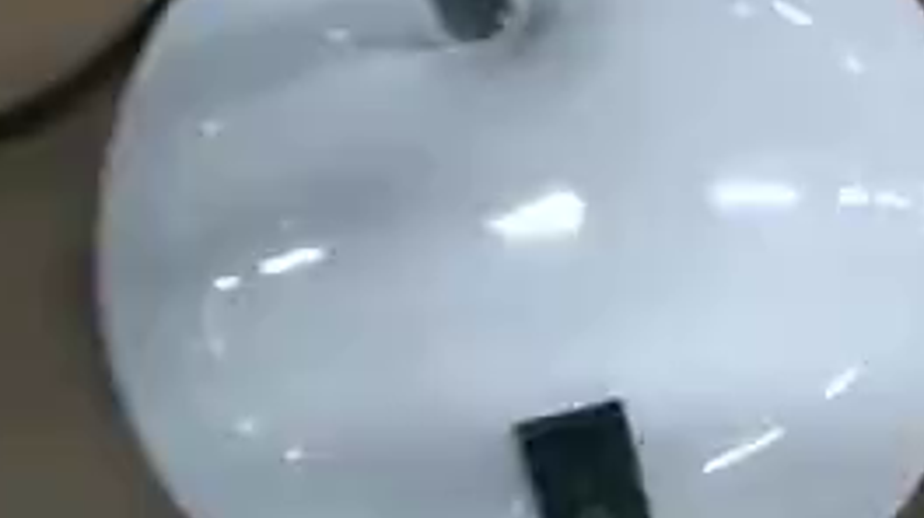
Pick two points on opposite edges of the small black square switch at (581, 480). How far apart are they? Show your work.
True size ≈ 1.5 cm
Edges: (535, 493), (639, 465)
Apparent size = √((639 − 535)² + (493 − 465)²) = 108 px
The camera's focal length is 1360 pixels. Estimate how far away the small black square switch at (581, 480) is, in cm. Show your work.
Depth = focal length × true size / apparent size = 1360 × 1.5 / 108 = 18.9 cm
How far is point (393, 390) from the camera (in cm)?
21.1
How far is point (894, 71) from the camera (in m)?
0.212
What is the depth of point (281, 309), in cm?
21.3
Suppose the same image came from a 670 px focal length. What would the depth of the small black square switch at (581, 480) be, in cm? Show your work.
Depth = focal length × true size / apparent size = 670 × 1.5 / 108 = 9.3 cm
